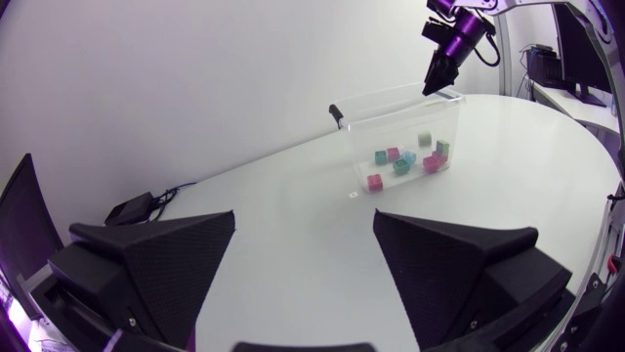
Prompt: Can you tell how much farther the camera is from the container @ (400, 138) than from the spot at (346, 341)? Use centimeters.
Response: The container @ (400, 138) is farther by 18.5 cm.

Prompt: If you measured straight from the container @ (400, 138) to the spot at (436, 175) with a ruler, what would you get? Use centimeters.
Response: ~15.1 cm

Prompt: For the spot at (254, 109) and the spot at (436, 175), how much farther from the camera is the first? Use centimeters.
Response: About 28.7 cm.

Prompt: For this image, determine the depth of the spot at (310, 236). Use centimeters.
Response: The spot at (310, 236) sits about 41.7 cm away.

